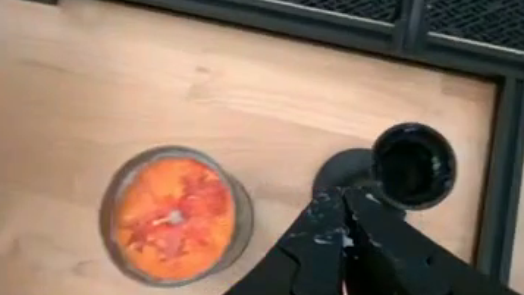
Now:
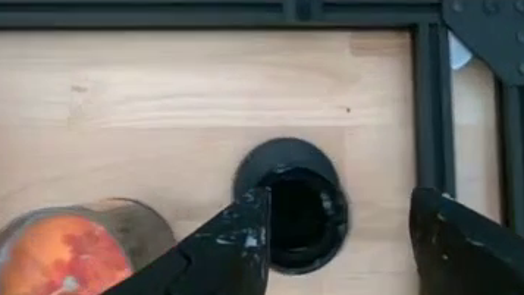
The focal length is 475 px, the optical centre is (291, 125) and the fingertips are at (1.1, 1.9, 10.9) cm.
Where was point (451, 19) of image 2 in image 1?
out of view
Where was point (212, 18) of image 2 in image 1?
[329, 36]
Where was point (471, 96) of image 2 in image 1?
out of view
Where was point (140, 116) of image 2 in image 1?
[249, 104]
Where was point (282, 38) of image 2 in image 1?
[383, 65]
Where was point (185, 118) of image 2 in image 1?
[287, 113]
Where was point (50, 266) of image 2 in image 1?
[162, 198]
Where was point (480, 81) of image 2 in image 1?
out of view
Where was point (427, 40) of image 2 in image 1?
[512, 92]
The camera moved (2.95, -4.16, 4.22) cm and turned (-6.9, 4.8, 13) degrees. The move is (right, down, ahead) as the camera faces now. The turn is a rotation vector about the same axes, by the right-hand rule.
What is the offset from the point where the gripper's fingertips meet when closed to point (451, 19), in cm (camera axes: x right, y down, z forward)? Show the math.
Same point in image 1: out of view, so can't triangulate
Depth by eye ≈ 30.0 cm
Right of the camera = (x − centre x) × depth ÷ focal length = (451 − 291) × 30.0 ÷ 475 = 10.1 cm
Down from the camera = (y − centre y) × depth ÷ focal length = (19 − 125) × 30.0 ÷ 475 = -6.7 cm
Offset = (right, down, depth) − fingertips = (10.1, -6.7, 30.0) − (1.1, 1.9, 10.9) = (9.0, -8.6, 19.1) cm
If I closed now, would that point be between the fingertips? no
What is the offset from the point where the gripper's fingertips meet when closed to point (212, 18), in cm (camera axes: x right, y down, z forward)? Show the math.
Same point in image 1: (329, 36)
Lens distortion: small
With the camera's turn undone = (329, 36) rotated by (6.9, -4.8, -13) degrees = (262, -26)
Disparity in x = 262 − 212 = 50 px
Pixels from centre = 262 − 291 = -29 px
Depth = (focal length × move right − pixels from centre × move ahead) ÷ disparity = (475 × 2.95 − (-29) × 4.22) ÷ 50 = (1401.25 − (-122.38)) ÷ 50 = 1523.63 ÷ 50 = 30.5 cm
Right of the camera = (x − centre x) × depth ÷ focal length = (212 − 291) × 30.5 ÷ 475 = -5.1 cm
Down from the camera = (y − centre y) × depth ÷ focal length = (18 − 125) × 30.5 ÷ 475 = -6.9 cm
Offset = (right, down, depth) − fingertips = (-5.1, -6.9, 30.5) − (1.1, 1.9, 10.9) = (-6.2, -8.8, 19.6) cm
If I closed now, would that point be between the fingertips? no
